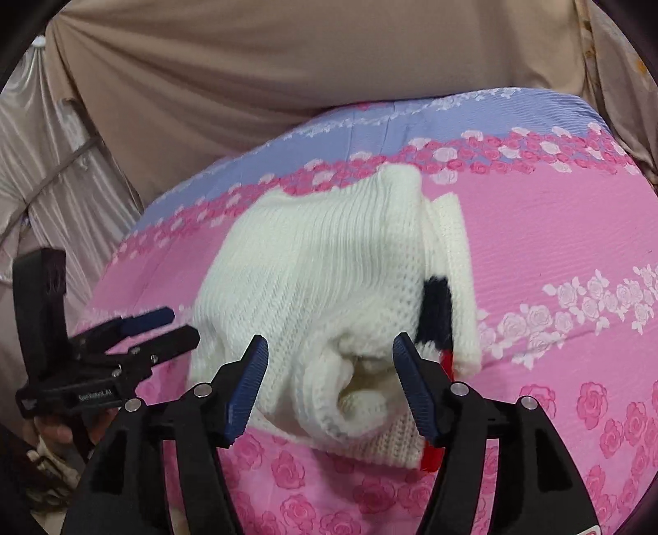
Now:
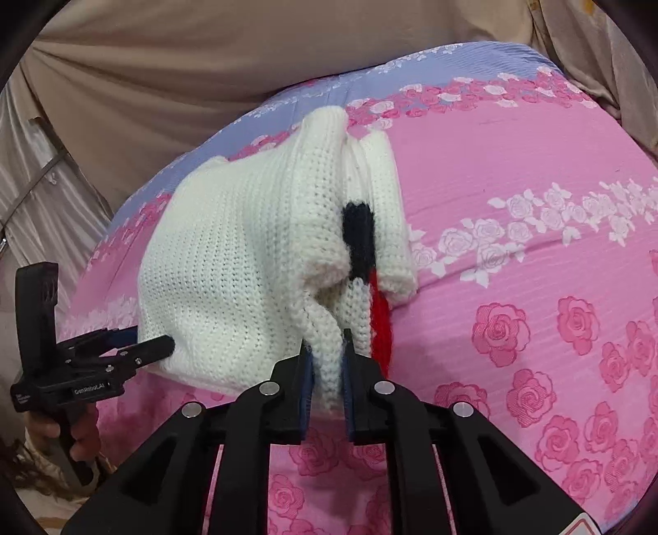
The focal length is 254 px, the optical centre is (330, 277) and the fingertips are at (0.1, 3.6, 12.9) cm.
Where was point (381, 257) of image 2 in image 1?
[458, 343]
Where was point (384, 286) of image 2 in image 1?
[458, 369]
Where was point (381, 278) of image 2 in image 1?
[456, 363]
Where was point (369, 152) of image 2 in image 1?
[443, 219]
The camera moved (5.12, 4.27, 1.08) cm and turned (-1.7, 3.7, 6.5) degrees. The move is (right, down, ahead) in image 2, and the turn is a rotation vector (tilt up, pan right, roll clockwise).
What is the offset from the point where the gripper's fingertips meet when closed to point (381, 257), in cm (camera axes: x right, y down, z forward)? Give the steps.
In image 1: (458, 343)
Lens distortion: too large to triangulate
Depth by eye ≈ 14.4 cm
Right of the camera = (x − centre x) × depth / focal length = (381 − 330) × 14.4 / 254 = 2.9 cm
Down from the camera = (y − centre y) × depth / focal length = (257 − 277) × 14.4 / 254 = -1.1 cm
Offset = (right, down, depth) − fingertips = (2.9, -1.1, 14.4) − (0.1, 3.6, 12.9) = (2.8, -4.7, 1.5) cm
Between the fingers? no
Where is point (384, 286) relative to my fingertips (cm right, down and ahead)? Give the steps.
In image 1: (458, 369)
Lens distortion: too large to triangulate
Depth by eye ≈ 13.8 cm
Right of the camera = (x − centre x) × depth / focal length = (384 − 330) × 13.8 / 254 = 2.9 cm
Down from the camera = (y − centre y) × depth / focal length = (286 − 277) × 13.8 / 254 = 0.5 cm
Offset = (right, down, depth) − fingertips = (2.9, 0.5, 13.8) − (0.1, 3.6, 12.9) = (2.8, -3.1, 0.9) cm
Between the fingers? no
